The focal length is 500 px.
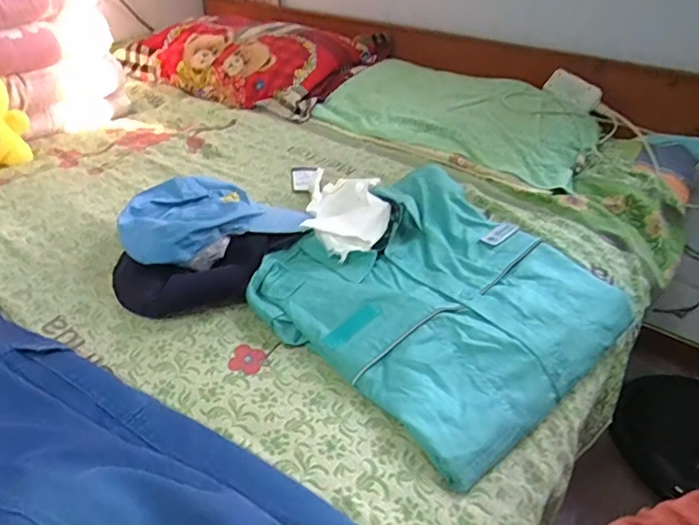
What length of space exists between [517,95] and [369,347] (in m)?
0.813

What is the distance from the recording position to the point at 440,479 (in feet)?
1.424

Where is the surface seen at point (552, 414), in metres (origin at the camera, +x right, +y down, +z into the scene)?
(0.212, 0.159, 0.519)

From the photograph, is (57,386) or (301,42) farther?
(301,42)

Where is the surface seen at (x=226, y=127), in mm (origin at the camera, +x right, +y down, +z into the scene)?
(-269, -297, 1091)

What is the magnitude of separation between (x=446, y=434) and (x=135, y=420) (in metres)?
0.277

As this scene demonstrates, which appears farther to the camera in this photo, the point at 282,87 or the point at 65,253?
the point at 282,87

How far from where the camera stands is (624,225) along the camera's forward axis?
808mm

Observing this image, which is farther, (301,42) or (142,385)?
(301,42)

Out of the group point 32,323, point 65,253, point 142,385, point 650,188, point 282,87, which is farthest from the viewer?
point 282,87

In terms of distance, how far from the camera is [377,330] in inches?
20.88

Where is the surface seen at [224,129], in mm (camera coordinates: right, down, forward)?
(-272, -289, 1082)

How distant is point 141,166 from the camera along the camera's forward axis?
0.925m

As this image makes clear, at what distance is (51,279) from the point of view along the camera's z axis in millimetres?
630

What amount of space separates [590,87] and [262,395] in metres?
1.012

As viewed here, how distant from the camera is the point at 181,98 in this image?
4.151 ft

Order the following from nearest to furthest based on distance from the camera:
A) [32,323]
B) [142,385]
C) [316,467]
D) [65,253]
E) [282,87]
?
1. [316,467]
2. [142,385]
3. [32,323]
4. [65,253]
5. [282,87]

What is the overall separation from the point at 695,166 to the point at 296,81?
0.891 m

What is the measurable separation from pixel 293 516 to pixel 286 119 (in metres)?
0.936

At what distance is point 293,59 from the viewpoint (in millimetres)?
1211

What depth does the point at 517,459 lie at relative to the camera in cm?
47.3

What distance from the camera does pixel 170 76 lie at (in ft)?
4.436

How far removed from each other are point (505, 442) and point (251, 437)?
0.234 m
